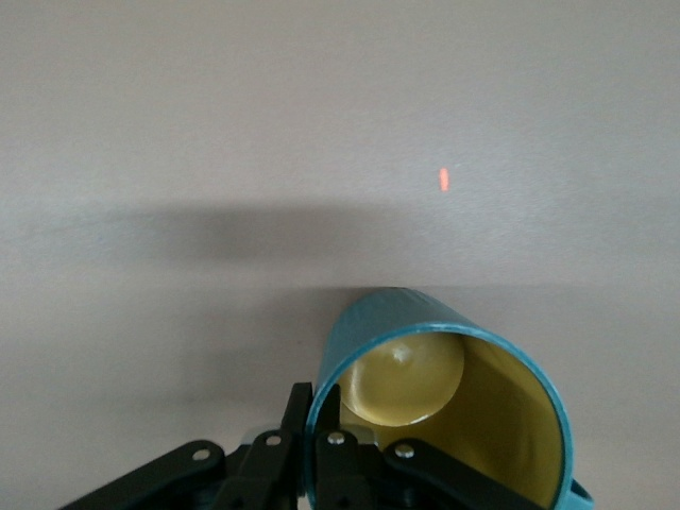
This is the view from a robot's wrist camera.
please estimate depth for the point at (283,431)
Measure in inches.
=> Roughly 4.8 inches
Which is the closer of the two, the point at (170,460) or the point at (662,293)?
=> The point at (170,460)
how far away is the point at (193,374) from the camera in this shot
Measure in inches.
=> Roughly 8.7 inches
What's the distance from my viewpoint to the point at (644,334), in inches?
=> Roughly 8.3 inches
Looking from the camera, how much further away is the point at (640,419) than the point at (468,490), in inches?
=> Roughly 4.7 inches
